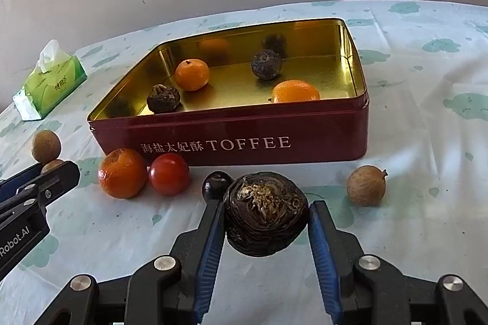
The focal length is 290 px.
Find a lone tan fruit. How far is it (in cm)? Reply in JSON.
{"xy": [366, 186], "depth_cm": 16.1}
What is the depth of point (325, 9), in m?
0.501
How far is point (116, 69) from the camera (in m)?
0.476
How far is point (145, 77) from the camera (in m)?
0.326
